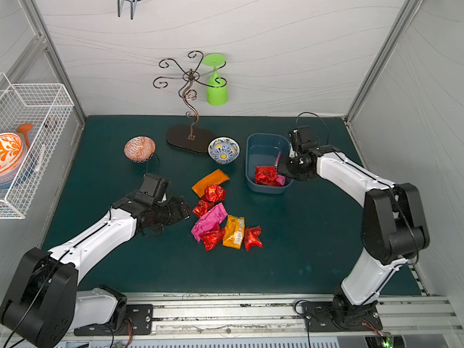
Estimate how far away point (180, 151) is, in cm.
112.5
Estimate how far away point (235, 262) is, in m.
0.87
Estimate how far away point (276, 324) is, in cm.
74.6
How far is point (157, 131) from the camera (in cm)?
118.2
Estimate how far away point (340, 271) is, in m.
0.83
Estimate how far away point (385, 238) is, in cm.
48.9
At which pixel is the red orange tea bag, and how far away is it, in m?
(213, 192), 0.968 m
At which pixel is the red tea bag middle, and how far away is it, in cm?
(202, 206), 94.2 cm
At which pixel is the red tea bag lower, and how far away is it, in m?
(213, 238), 0.865 m
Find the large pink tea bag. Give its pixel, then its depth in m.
(216, 215), 0.907 m
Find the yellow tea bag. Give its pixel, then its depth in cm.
(234, 231), 87.9 cm
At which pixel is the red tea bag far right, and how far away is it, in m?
(253, 236), 0.869 m
